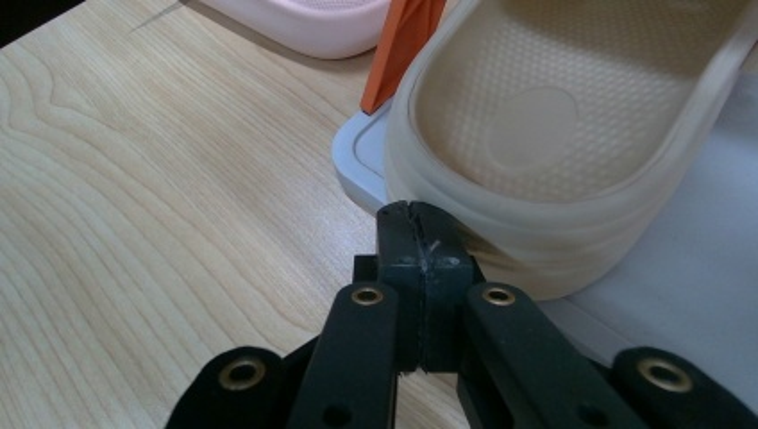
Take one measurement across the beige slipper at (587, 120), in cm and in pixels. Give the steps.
Physical size ≈ 7.7 cm
Edges: (432, 38), (685, 172)
Size in pixels = √((685 - 432)² + (172 - 38)²) = 286 px
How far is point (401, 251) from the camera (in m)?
0.082
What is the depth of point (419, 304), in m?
0.080
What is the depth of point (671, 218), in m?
0.135
